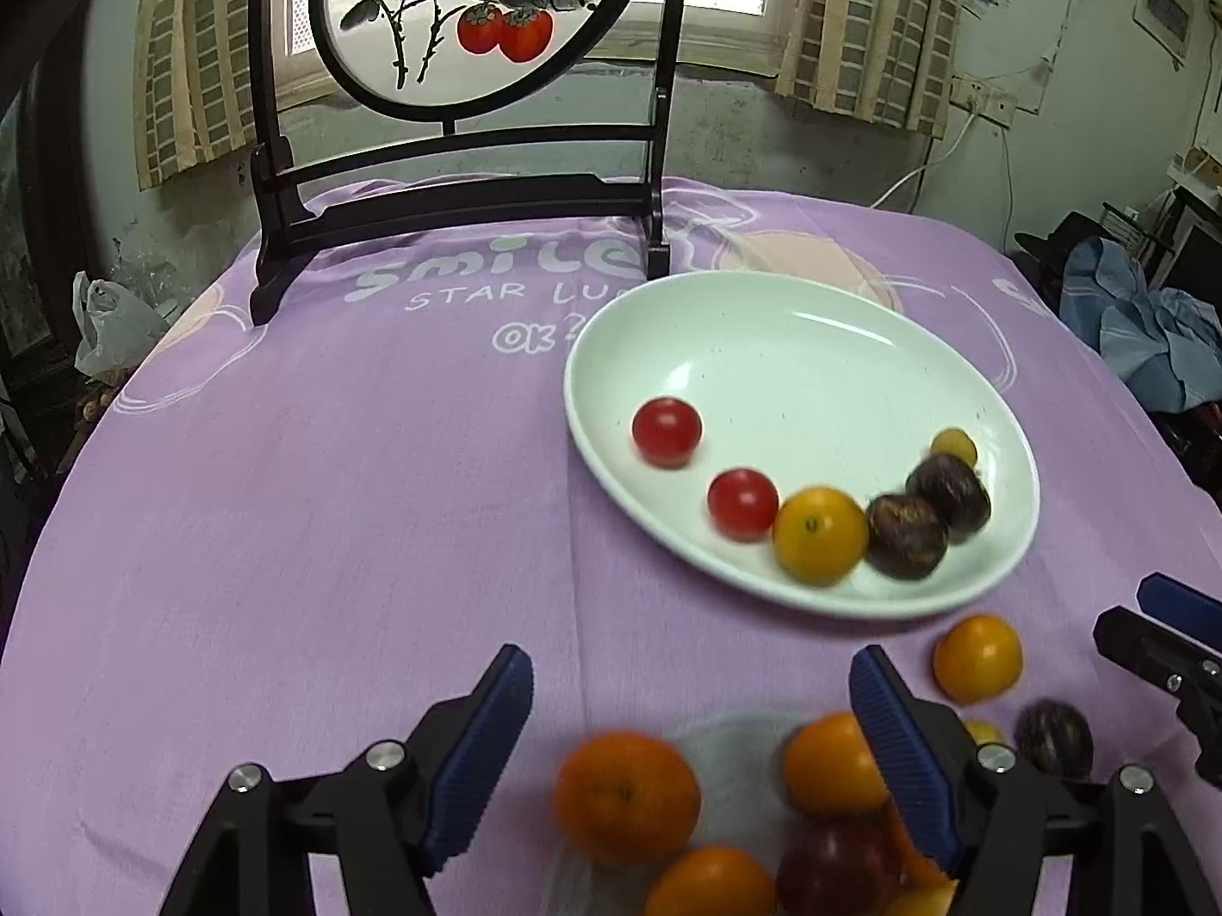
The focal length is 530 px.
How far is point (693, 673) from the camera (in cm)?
19.1
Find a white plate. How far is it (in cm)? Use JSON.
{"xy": [810, 386], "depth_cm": 30.4}
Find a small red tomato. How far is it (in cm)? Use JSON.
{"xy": [743, 499], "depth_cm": 21.0}
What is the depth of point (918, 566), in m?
0.204
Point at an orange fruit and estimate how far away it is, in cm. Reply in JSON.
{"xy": [629, 799], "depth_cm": 13.3}
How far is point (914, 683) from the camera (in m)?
0.197
